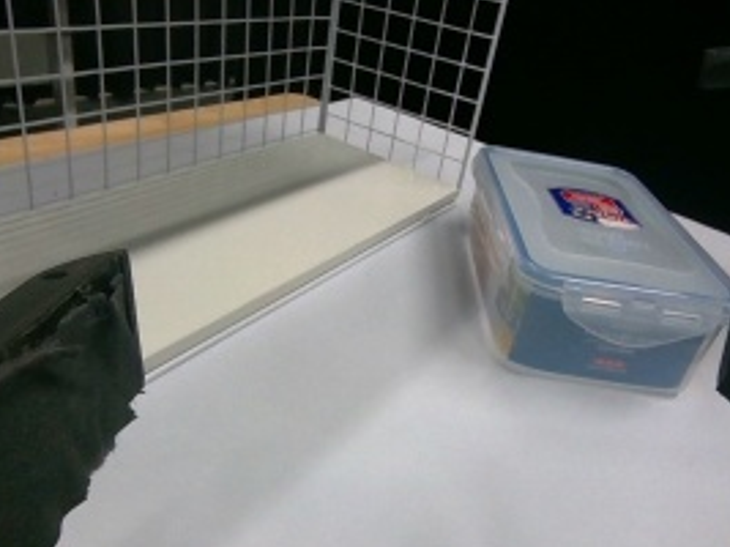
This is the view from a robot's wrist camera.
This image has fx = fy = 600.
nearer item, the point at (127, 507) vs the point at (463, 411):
the point at (127, 507)
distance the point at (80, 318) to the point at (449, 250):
38.1 cm
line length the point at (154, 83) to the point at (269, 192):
20.6 cm
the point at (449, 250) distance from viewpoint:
44.0 cm
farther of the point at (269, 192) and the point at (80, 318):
the point at (269, 192)
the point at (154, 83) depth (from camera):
55.0 cm
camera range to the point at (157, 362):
28.2 cm
